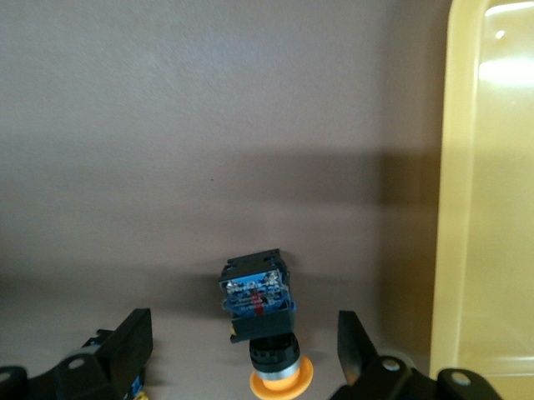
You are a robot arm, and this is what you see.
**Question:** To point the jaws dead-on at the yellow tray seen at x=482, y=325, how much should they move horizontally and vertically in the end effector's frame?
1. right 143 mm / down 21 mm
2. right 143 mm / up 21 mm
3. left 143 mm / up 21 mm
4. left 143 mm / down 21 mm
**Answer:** 1

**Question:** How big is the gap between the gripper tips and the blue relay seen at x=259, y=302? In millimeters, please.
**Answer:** 12 mm

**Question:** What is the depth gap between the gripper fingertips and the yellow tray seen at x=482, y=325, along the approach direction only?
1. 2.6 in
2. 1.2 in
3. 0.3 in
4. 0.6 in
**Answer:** 2

